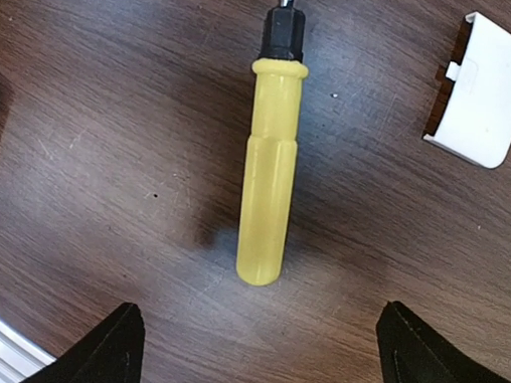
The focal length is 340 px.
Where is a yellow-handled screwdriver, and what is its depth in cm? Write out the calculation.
Pixel: (272, 153)
Edges: (255, 93), (300, 96)
Size in pixels = sqrt((300 - 255)**2 + (96 - 93)**2) = 45 px
True size ~ 1.5 cm
Depth = focal length * true size / size in pixels = 340 * 1.5 / 45 = 11.3 cm
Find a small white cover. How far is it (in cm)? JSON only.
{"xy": [493, 79], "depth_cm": 10.8}
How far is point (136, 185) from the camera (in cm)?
13.1
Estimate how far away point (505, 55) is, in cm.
10.6
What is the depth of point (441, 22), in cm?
11.6
